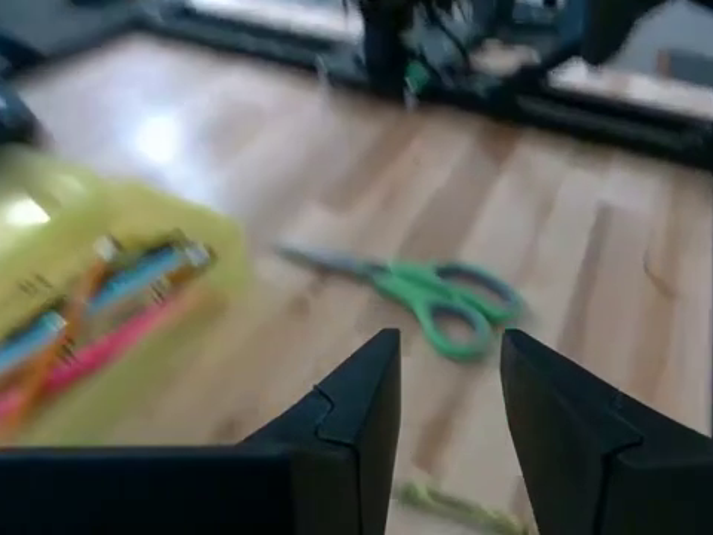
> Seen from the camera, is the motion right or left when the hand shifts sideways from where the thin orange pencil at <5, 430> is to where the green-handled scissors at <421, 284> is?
Right
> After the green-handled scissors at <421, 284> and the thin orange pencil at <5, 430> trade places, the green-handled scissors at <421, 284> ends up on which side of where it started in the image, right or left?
Left
